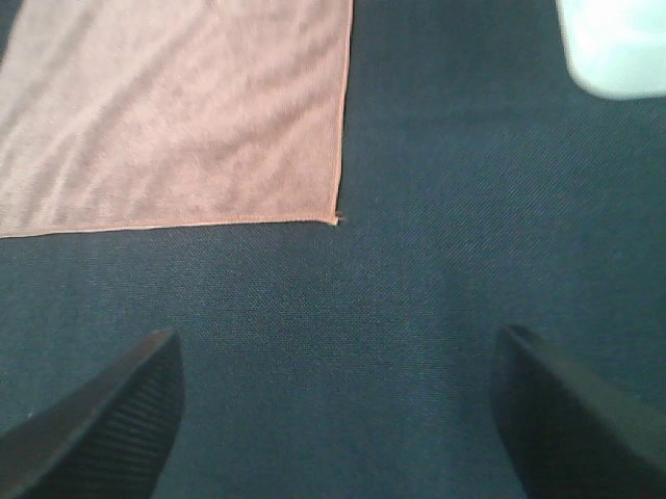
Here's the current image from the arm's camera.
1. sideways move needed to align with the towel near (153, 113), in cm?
The left-right offset of the towel near (153, 113) with respect to the end effector is 13.6 cm to the left.
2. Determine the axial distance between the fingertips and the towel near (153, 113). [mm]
Along where the gripper points, the separation between its tips and the towel near (153, 113) is 324 mm.
